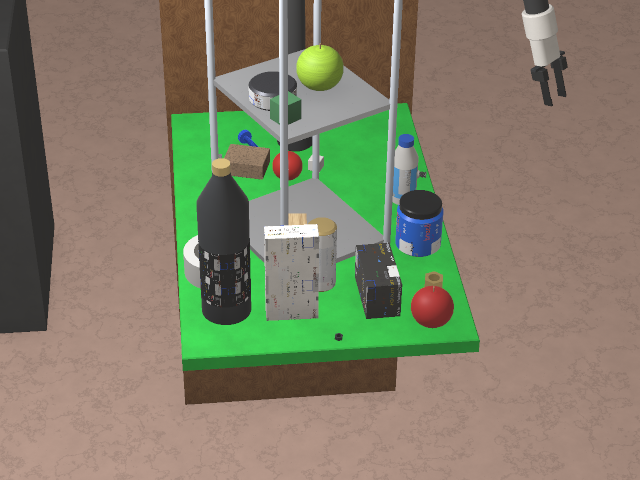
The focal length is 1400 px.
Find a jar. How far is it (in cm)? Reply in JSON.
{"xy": [419, 223], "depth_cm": 255.7}
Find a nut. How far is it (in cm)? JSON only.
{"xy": [433, 279], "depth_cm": 255.0}
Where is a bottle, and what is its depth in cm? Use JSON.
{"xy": [405, 167], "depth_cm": 268.9}
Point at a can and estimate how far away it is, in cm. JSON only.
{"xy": [267, 88], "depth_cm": 242.5}
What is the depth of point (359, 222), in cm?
267.8
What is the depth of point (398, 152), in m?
2.686
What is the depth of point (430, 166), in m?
4.396
